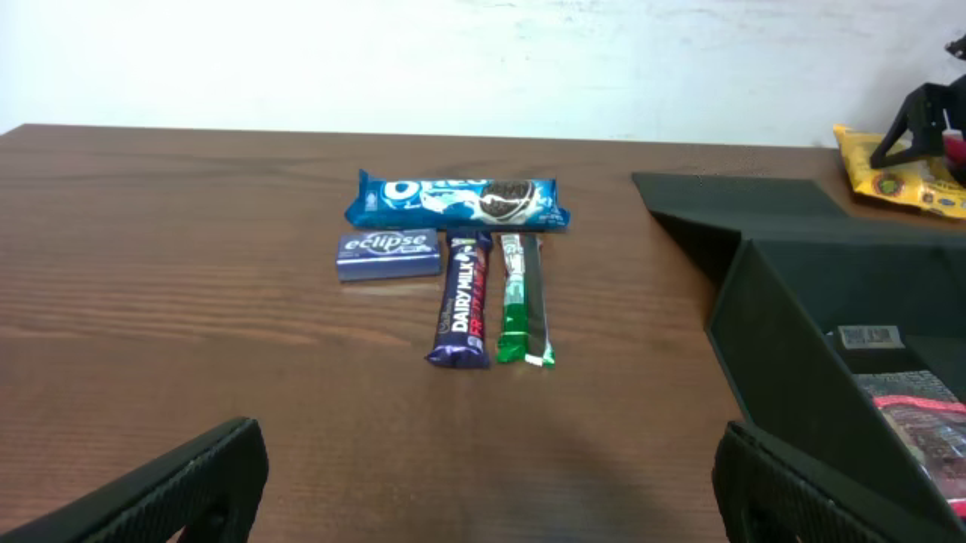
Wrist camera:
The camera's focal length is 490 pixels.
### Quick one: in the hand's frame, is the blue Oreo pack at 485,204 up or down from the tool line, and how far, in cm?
5.7 centimetres down

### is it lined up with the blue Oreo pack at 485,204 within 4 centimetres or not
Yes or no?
no

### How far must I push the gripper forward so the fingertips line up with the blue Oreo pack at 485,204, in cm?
approx. 32.2 centimetres

